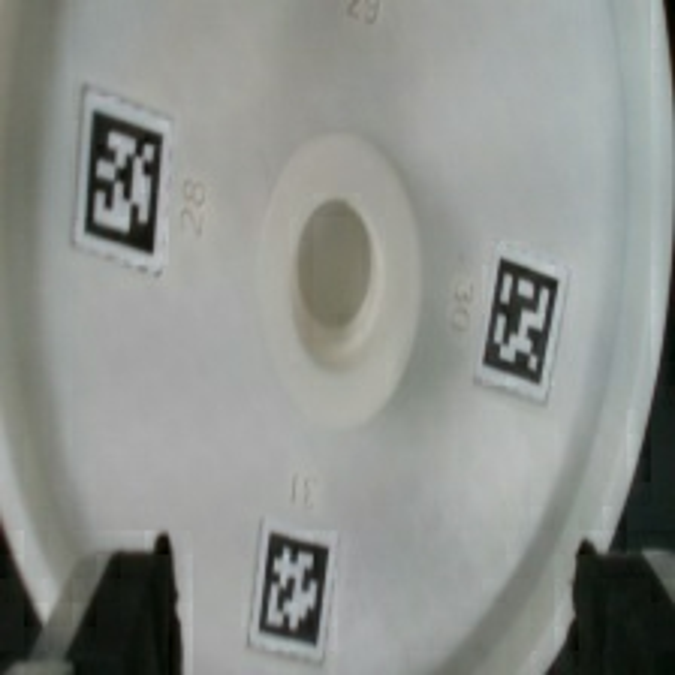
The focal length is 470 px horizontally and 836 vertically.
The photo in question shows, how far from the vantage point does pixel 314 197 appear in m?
0.12

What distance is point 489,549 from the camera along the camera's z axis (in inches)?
6.44

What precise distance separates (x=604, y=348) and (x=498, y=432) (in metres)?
0.04

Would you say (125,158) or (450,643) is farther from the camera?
(450,643)

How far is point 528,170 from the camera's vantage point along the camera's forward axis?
150 millimetres

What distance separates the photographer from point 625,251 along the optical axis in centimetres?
15.1

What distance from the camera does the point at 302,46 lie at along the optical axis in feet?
0.46

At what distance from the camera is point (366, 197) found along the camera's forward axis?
0.12 m

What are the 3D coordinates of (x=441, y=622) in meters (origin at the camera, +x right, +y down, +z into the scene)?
(0.034, 0.056, 0.165)

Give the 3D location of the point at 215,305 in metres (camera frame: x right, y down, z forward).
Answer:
(-0.039, -0.005, 0.146)

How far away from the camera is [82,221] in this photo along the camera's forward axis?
14.0 cm

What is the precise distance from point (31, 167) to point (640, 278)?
0.18 m

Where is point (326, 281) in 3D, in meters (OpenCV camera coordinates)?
(-0.005, -0.009, 0.144)

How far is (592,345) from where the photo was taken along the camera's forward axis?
0.16m

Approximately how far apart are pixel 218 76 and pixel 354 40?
0.04m

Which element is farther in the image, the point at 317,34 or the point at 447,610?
the point at 447,610

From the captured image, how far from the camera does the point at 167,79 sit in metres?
0.14

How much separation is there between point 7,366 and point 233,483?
0.07 m

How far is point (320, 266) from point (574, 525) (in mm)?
98

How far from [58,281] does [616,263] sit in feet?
0.56

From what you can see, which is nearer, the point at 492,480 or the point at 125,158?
the point at 125,158
